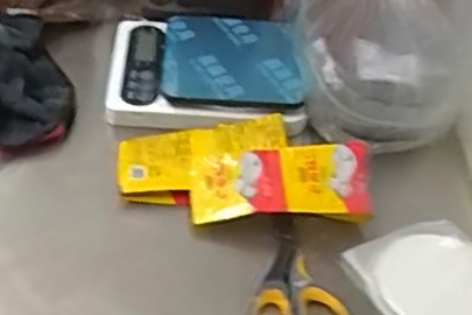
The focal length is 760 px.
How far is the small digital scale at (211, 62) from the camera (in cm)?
68.8
